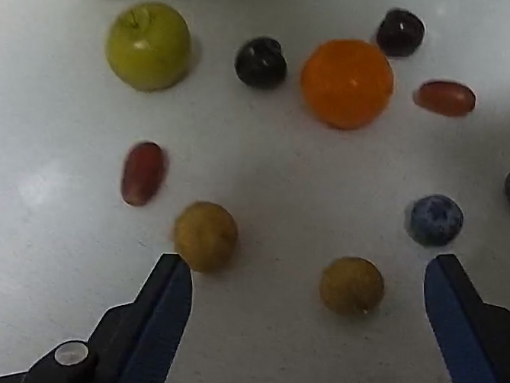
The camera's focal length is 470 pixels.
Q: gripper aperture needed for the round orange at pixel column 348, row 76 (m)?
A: ~0.04 m
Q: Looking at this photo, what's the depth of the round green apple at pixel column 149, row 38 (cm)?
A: ~23 cm
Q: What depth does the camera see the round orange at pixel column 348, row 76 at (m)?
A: ~0.21 m
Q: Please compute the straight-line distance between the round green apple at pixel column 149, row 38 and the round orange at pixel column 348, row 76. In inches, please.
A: ~4 in
